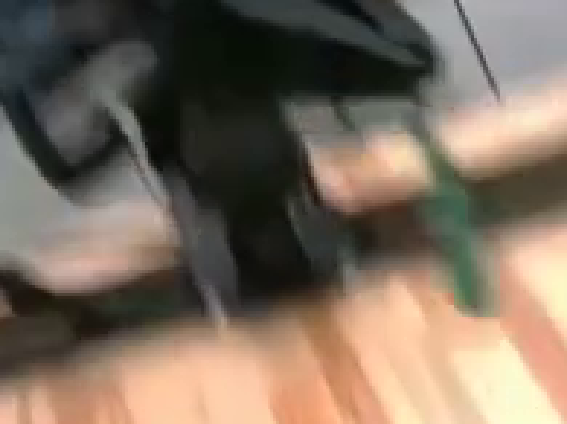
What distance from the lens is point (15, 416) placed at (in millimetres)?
707

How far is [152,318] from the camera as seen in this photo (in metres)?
0.761

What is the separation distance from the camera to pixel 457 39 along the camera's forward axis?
9.663 ft

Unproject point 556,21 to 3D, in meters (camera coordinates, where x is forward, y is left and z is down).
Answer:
(2.916, -0.752, -0.524)

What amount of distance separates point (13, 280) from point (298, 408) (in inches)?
9.34

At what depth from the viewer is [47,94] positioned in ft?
0.971

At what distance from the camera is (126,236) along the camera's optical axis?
87.1 centimetres

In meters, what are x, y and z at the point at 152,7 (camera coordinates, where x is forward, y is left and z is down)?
(0.310, 0.043, -0.065)

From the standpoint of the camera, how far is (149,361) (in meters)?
0.739

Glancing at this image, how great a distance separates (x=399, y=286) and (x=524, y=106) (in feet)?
0.852

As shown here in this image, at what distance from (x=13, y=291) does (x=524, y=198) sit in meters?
0.421

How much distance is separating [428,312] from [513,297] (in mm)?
62

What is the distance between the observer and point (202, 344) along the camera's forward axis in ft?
2.452

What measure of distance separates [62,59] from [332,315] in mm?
490

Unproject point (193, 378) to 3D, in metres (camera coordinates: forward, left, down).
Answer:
(0.717, 0.069, 0.128)

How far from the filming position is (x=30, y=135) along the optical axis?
29.6 cm

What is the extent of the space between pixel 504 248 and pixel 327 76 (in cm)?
52.2

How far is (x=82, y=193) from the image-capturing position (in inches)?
12.45
